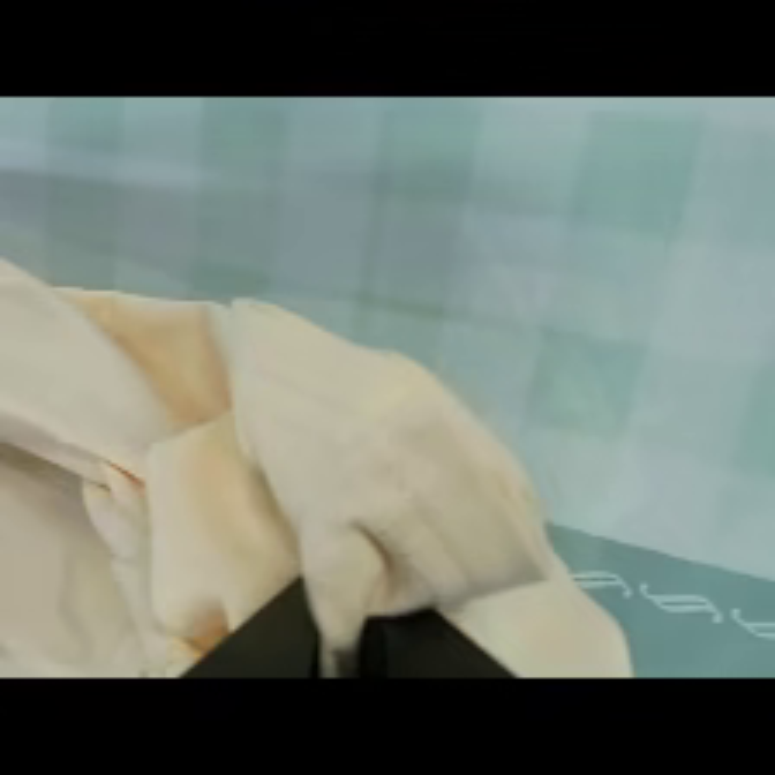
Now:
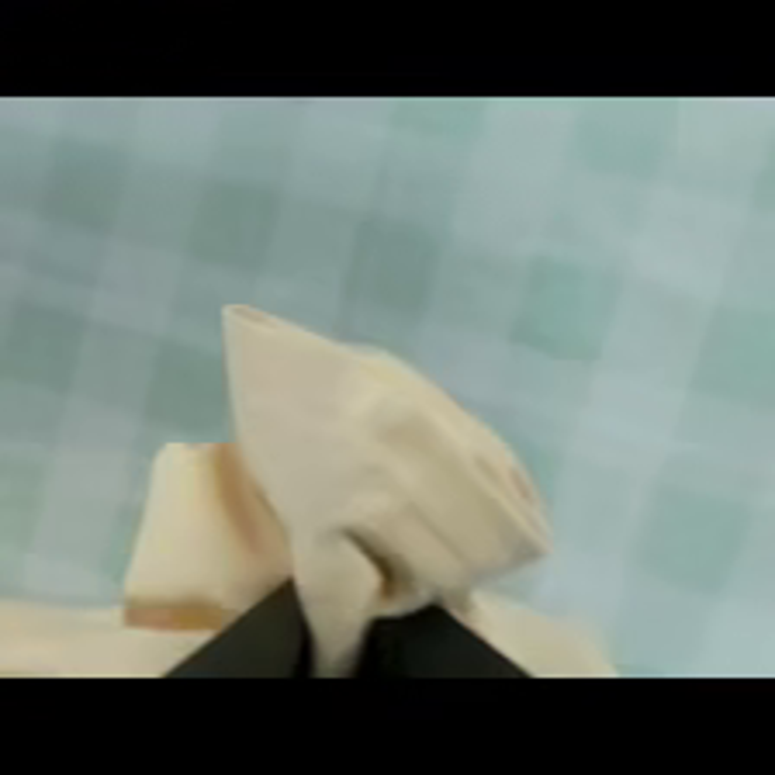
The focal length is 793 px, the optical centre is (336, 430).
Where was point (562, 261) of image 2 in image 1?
out of view
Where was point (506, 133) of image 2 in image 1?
out of view
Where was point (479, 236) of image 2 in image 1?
out of view
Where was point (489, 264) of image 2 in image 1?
out of view
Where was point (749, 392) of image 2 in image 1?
out of view
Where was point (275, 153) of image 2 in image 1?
out of view
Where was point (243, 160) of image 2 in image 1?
out of view
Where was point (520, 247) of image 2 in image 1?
out of view
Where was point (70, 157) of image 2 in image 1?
out of view
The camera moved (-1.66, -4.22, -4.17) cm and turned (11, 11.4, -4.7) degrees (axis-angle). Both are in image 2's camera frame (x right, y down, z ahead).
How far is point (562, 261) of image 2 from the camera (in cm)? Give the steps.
Match in image 1: out of view, so can't triangulate
Depth by eye ~ 35.3 cm
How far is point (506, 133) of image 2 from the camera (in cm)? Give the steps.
Match in image 1: out of view, so can't triangulate
Depth by eye ~ 35.2 cm
